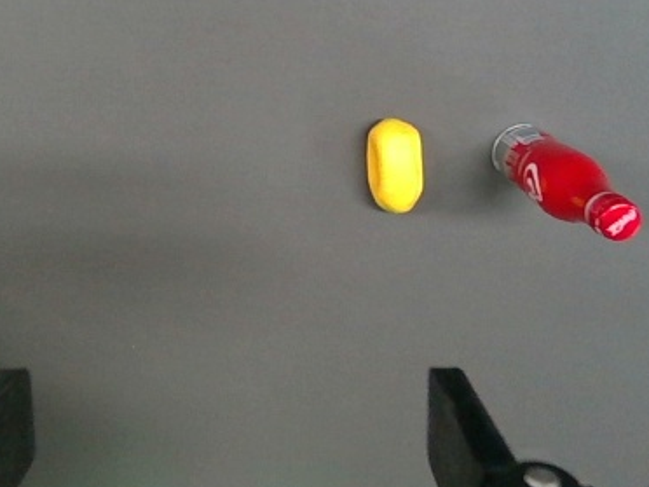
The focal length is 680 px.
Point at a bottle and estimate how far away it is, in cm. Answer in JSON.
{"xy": [560, 177], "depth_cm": 48.0}
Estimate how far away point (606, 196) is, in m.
0.436
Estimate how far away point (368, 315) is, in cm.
63.3
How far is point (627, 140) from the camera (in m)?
0.594
